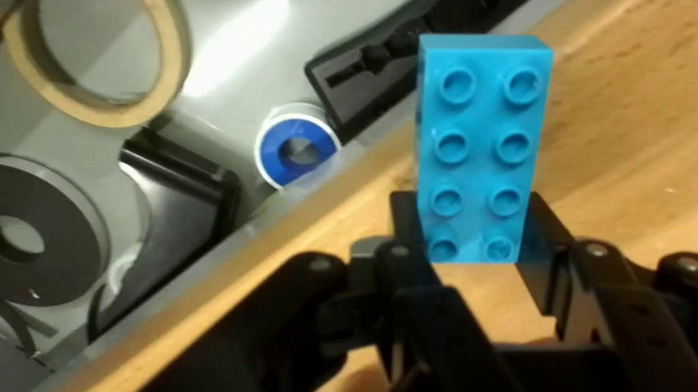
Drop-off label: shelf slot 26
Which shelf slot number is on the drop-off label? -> Slot 26
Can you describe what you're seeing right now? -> I see a light blue toy brick held in a black gripper over a wooden surface, with rolls of tape and some black items on a grey area beside it.
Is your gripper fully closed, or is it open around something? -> It's not fully closed; its fingers are apart with an object between them.
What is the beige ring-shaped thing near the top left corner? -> A roll of tape
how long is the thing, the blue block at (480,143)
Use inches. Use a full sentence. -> The estimate for the length of the blue block at (480,143) is 2.6 inches.
